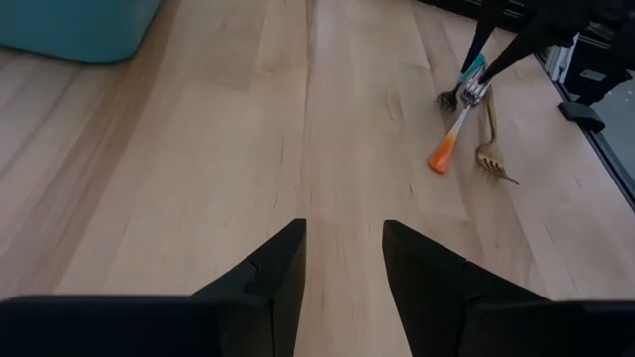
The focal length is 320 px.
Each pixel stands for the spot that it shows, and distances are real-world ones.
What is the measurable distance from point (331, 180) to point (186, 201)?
97 mm

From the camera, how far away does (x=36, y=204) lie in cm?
16.5

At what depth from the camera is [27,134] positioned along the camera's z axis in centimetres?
18.5

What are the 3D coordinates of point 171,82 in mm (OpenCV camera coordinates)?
(-111, -74, 238)

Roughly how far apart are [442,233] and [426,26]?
0.31 metres

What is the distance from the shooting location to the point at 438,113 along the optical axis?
0.31 meters

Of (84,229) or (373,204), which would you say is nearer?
(84,229)

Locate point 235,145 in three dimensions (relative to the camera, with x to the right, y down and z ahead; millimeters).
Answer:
(-58, -25, 223)

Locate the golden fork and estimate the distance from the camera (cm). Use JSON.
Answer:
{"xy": [492, 149], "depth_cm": 30.0}

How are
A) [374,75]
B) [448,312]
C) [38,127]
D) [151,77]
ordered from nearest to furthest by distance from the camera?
[448,312]
[38,127]
[151,77]
[374,75]

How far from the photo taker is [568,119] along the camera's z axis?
381 millimetres

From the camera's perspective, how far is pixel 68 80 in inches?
8.40

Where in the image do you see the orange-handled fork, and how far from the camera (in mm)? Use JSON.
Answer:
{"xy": [451, 135], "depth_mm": 291}

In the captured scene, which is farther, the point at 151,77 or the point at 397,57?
the point at 397,57

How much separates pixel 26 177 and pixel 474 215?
0.958ft

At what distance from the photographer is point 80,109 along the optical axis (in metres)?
0.20

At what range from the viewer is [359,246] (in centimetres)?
20.6

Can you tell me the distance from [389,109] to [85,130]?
0.23 metres

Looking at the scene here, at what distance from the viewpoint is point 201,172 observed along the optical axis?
204 mm
